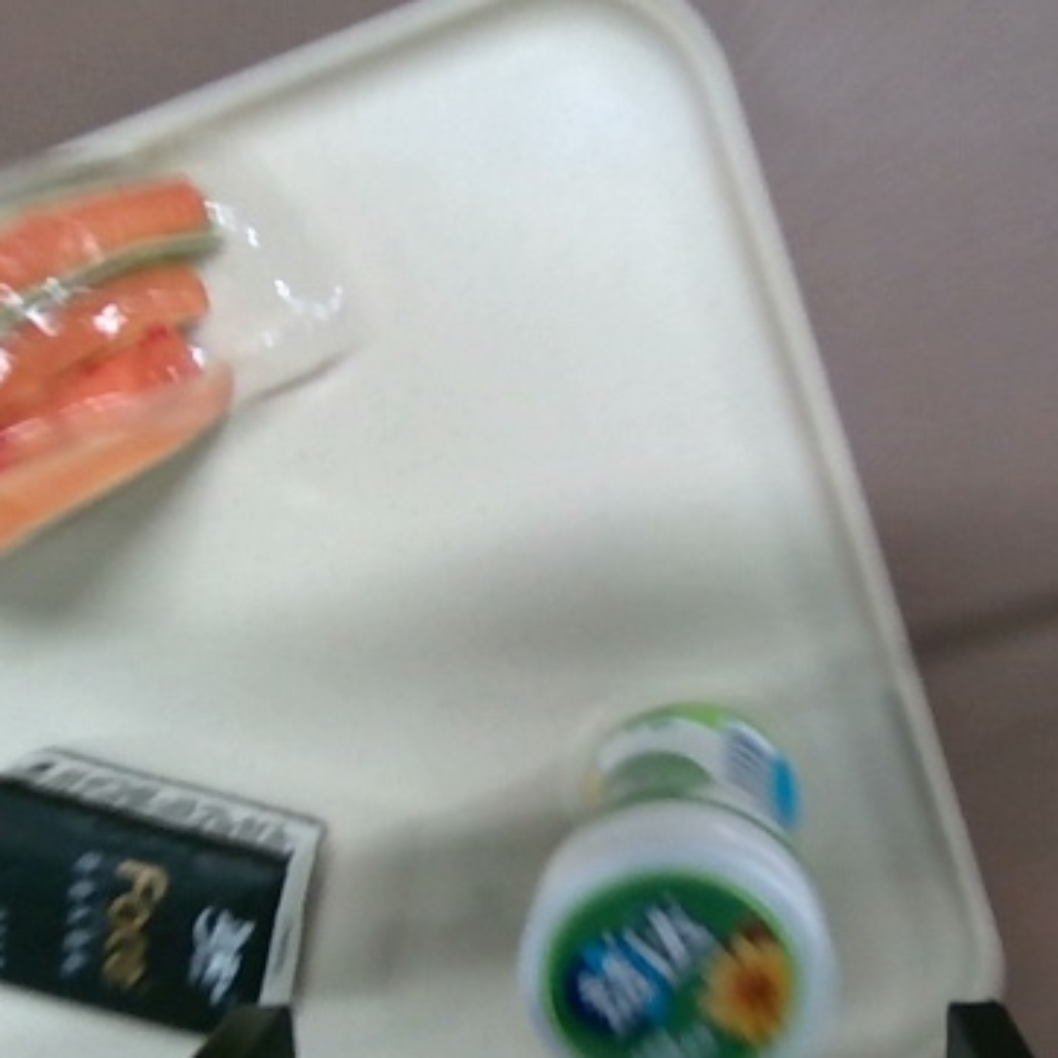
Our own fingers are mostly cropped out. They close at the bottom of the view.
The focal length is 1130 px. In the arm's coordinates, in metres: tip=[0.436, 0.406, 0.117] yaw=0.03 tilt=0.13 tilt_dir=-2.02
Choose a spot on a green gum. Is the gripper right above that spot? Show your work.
Green gum: pixel (676, 948)
Going straight down, the gripper lands at: (659, 891)
Offset right in the picture ~ 0.003 m
Offset up in the picture ~ -0.011 m
Picture right, in the arm's axes = (cos(yaw), sin(yaw)) = (cos(0.03), sin(0.03)) = (1.000, 0.030)
Picture up, in the arm's axes = (-sin(yaw), cos(yaw)) = (-0.030, 1.000)
Move = offset right * picture right + offset up * picture up = 0.003 * (1.000, 0.030) + (-0.011) * (-0.030, 1.000) = (0.003, -0.011) m
New position = tip + move = (0.436, 0.406) + (0.003, -0.011) = (0.439, 0.395) m
Distance to move = sqrt(0.003**2 + (-0.011)**2) = 0.011 m
Lined up (within 0.02 m)? 0.011 < 0.02, so yes
